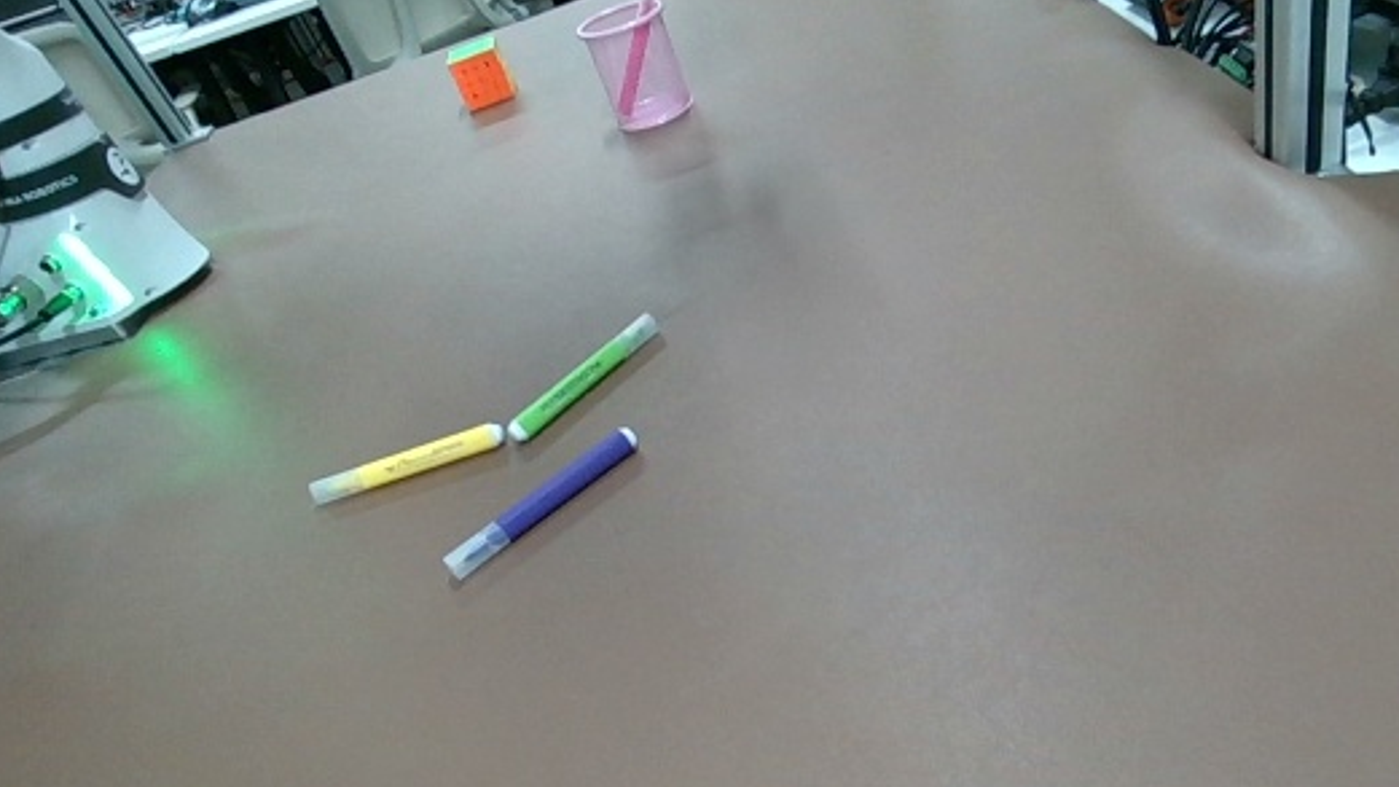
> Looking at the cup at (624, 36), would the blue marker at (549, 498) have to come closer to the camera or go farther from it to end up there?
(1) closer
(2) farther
2
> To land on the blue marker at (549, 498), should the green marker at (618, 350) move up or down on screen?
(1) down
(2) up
1
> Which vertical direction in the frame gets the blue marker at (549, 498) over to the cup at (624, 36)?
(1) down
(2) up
2
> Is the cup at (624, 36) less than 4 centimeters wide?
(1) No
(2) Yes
1
